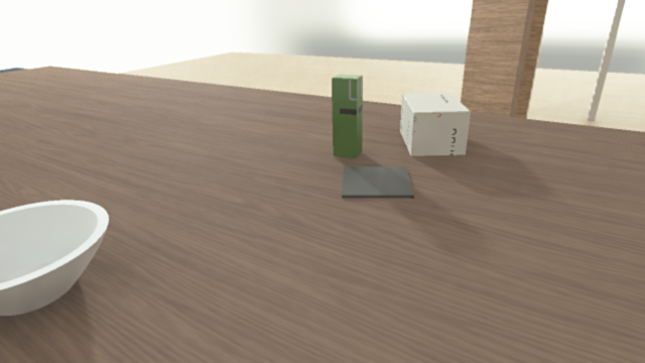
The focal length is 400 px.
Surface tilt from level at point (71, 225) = 54°
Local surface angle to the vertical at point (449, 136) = 0°
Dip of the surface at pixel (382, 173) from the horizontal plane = 0°
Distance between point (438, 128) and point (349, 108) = 0.079 m
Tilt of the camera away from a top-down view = 65°
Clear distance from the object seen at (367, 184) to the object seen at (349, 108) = 0.023 m
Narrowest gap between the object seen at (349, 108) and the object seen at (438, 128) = 0.042 m
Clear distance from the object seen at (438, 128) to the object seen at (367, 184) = 0.029 m
